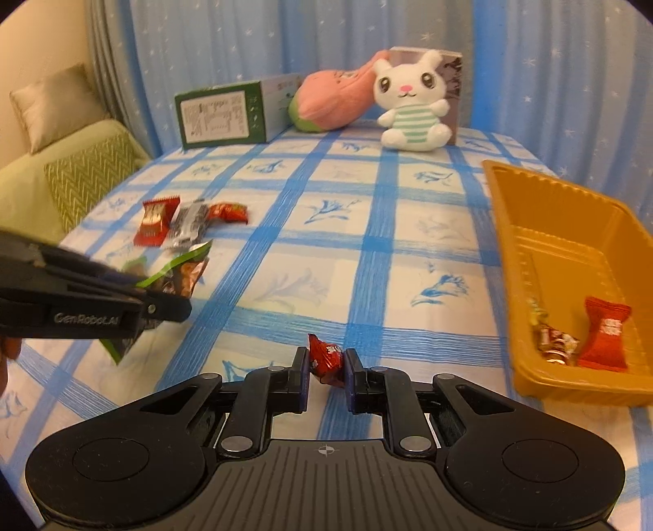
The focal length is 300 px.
How far into the scene is the spot at column 198, row 313, counting from the camera? Roughly is fine. -> 24 cm.
What distance is the spot at column 372, row 64 from the camera at? Roughly is fine. -> 47 cm.
Estimate the camera's range to the spot at column 330, row 295. Roughly is fine. -> 25 cm.
Am I right that the spot at column 430, row 143 is closer to the camera than the spot at column 423, row 431, or not? -> Nope.
Guess how far the spot at column 236, row 261 is from the lens. Roughly is fine. -> 28 cm.
Where along the depth axis is the spot at column 332, row 342, counting from the camera? Roughly is fine. -> 21 cm.
Between the spot at column 332, row 342 and the spot at column 372, row 64, what's the distance? Roughly is fine. -> 53 cm.
If I drew a straight line from the spot at column 430, row 143 to the spot at column 330, row 295, how long would it be? Roughly is fine. -> 35 cm.
